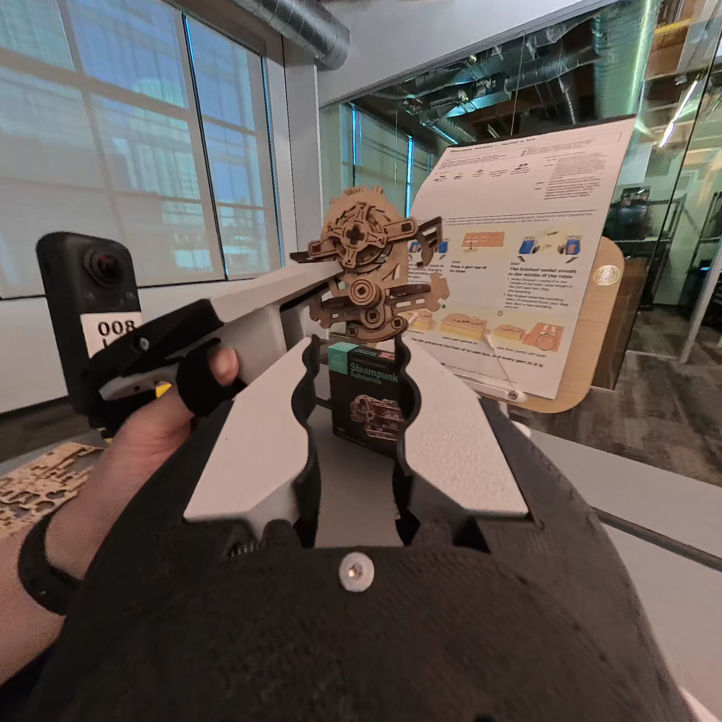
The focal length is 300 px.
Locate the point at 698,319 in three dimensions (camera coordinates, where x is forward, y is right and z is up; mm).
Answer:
(2768, 3080, 383)

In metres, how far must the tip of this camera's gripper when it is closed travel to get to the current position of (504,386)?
0.335

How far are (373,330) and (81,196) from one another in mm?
3003

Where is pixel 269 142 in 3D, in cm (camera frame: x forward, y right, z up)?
(313.0, -94.2, 226.0)

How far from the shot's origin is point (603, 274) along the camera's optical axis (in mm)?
372

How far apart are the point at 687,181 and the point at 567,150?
5.811 metres

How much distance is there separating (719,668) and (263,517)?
16.84 inches

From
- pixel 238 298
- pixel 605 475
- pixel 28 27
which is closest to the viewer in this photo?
pixel 238 298

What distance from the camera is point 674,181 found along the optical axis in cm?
405.2

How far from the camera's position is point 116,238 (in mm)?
2309

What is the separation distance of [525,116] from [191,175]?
4780 millimetres

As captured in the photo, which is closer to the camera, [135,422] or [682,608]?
[135,422]

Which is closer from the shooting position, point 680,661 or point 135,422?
point 135,422

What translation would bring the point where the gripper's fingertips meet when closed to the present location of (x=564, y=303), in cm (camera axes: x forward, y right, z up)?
(23.8, 26.5, 6.1)

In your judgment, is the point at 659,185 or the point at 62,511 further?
the point at 659,185

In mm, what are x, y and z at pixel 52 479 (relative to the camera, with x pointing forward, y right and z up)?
(449, -456, -175)

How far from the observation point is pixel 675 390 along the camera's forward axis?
2321 millimetres

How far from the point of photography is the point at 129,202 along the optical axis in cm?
233.6

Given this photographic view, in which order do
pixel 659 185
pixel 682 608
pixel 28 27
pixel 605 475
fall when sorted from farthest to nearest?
pixel 659 185, pixel 28 27, pixel 605 475, pixel 682 608

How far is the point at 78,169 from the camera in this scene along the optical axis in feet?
6.829

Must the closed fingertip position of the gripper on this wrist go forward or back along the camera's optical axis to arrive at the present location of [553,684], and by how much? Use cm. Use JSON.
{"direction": "back", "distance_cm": 11.4}

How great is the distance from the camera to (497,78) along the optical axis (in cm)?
333.2

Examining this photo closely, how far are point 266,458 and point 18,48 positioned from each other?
3.229 m

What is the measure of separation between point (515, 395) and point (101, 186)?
3038mm

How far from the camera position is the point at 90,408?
0.183 meters

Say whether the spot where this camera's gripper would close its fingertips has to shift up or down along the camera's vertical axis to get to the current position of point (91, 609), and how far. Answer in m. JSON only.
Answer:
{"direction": "down", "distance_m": 0.054}

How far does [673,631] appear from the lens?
0.274 meters
